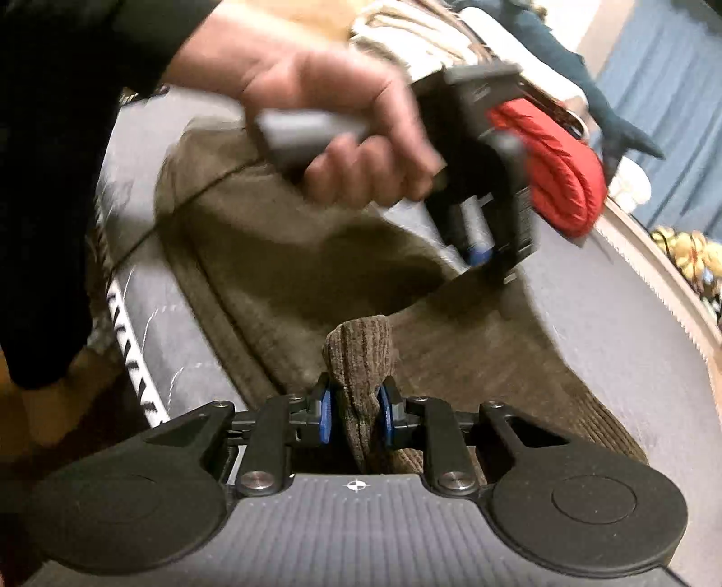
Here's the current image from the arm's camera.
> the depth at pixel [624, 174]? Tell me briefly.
Pixel [624, 174] is at a depth of 104.1 cm.
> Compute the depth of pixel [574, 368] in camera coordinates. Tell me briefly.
Along the camera's viewing axis, pixel [574, 368] is 39.8 cm out.
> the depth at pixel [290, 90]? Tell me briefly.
The camera sees pixel [290, 90] at a depth of 18.4 cm.
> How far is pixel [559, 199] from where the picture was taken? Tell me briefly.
The z-distance from the camera to pixel [559, 199] is 79.7 cm.
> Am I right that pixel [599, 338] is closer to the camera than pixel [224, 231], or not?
No
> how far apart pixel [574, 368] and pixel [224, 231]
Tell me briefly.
Measured point to point, pixel [574, 368] and pixel [224, 231] are 46.1 cm apart.
